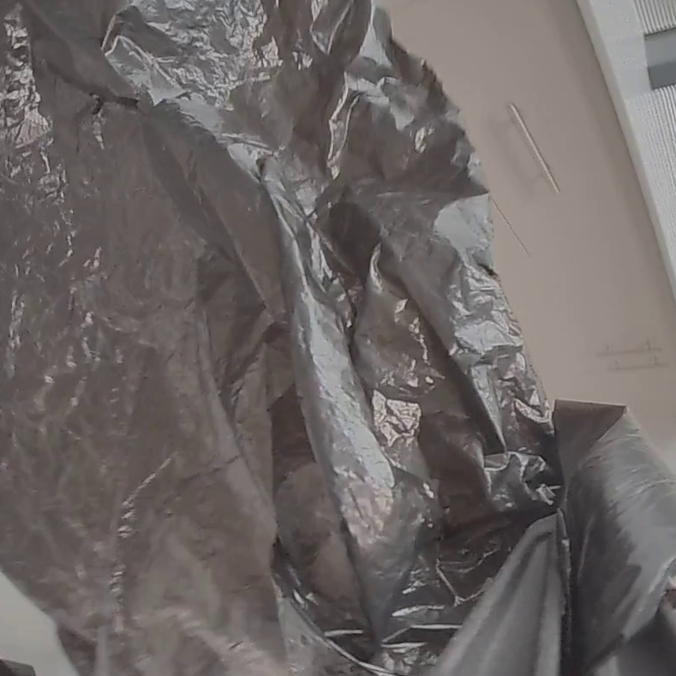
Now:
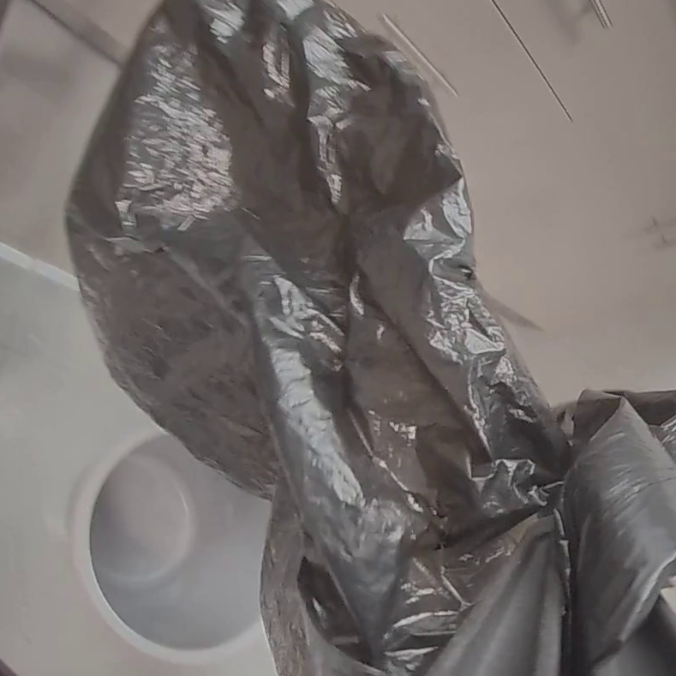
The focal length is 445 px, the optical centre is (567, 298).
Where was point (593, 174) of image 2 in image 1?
[549, 302]
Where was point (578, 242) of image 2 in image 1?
[538, 352]
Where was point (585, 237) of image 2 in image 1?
[544, 350]
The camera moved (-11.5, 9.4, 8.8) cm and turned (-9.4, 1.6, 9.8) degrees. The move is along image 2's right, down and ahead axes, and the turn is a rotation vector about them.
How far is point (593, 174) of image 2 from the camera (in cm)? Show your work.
Match in image 1: (549, 302)
Lens distortion: small
Without the rotation = (549, 302) rotated by (9.4, -1.6, -9.8) degrees = (531, 233)
Shift in x = 531 - 593 = -62 px
Pixels from centre = 531 - 567 = -36 px
Depth = (focal length · move right - pixels from centre · move ahead) / shift = (445 · (-11.5) - (-36) · 8.8) / (-62) = (-5117.5 - (-316.8)) / (-62) = -4800.7 / (-62) = 77.4 cm
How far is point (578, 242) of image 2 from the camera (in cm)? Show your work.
Match in image 1: (538, 352)
Lens distortion: small
Without the rotation = (538, 352) rotated by (9.4, -1.6, -9.8) degrees = (529, 284)
Shift in x = 529 - 578 = -49 px
Pixels from centre = 529 - 567 = -38 px
Depth = (focal length · move right - pixels from centre · move ahead) / shift = (445 · (-11.5) - (-38) · 8.8) / (-49) = (-5117.5 - (-334.4)) / (-49) = -4783.1 / (-49) = 97.6 cm
